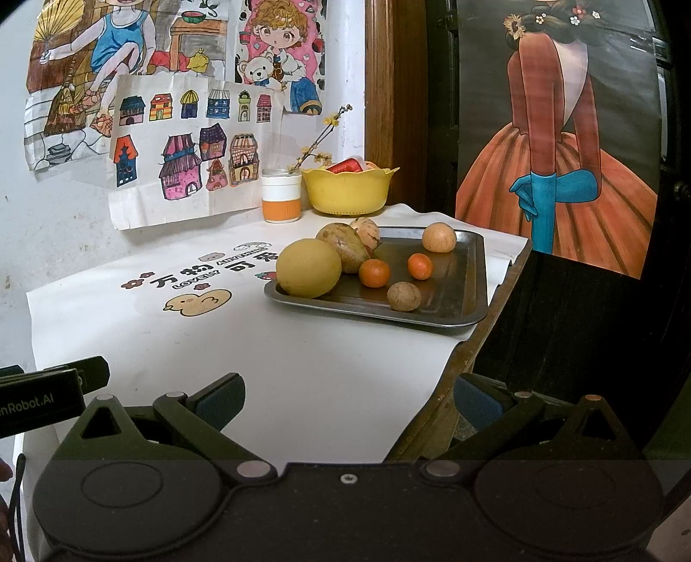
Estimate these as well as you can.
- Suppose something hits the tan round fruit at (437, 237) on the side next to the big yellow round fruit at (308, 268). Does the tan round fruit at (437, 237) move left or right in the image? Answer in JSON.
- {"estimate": "right"}
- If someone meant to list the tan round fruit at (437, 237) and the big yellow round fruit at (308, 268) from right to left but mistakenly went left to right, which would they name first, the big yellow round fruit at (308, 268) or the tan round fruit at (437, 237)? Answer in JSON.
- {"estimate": "the big yellow round fruit"}
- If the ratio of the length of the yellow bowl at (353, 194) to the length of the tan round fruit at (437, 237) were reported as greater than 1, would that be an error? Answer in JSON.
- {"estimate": "no"}
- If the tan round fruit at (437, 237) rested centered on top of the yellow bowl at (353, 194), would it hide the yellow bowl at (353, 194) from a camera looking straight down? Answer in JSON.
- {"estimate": "no"}
